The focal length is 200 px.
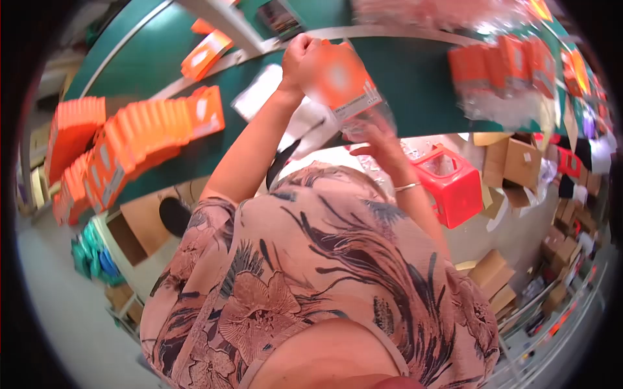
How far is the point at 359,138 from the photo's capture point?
14.46 inches

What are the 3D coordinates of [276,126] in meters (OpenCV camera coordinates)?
(-0.066, -0.112, 0.288)

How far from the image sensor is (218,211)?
258 millimetres

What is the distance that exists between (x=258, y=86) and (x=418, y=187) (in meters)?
0.45

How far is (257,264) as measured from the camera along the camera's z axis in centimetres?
15.7

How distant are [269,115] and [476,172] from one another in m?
1.16

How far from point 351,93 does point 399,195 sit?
8.74 inches

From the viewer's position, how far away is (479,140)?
1.26 m

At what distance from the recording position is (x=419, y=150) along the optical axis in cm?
137.1

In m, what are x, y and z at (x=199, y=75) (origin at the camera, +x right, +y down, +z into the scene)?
(-0.341, -0.352, 0.407)

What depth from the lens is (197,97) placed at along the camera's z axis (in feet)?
1.41

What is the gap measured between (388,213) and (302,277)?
0.422 feet

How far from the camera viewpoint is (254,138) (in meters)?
0.28

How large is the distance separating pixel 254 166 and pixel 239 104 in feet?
0.93

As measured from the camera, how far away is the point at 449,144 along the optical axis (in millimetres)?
1353

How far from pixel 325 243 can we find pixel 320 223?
0.90 inches

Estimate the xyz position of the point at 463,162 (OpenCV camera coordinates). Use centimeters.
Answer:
(102.0, -26.3, 112.2)

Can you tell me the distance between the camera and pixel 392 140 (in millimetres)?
355
